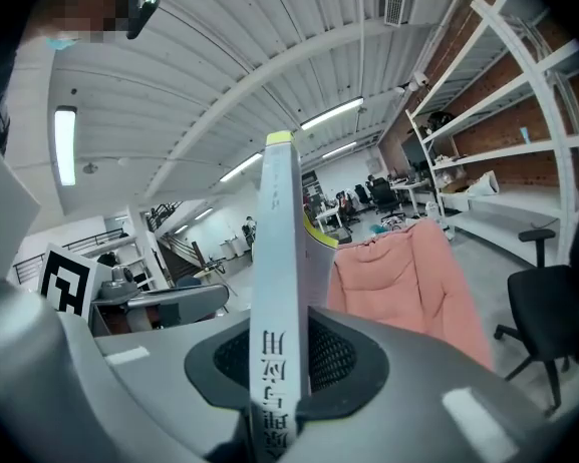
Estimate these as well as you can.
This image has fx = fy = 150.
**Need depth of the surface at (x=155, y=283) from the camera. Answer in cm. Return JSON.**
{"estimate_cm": 249.9}

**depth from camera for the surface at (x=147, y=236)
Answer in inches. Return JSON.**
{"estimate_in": 101.4}

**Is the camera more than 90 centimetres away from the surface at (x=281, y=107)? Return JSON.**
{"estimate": true}

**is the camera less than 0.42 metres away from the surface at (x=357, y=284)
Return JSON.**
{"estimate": false}

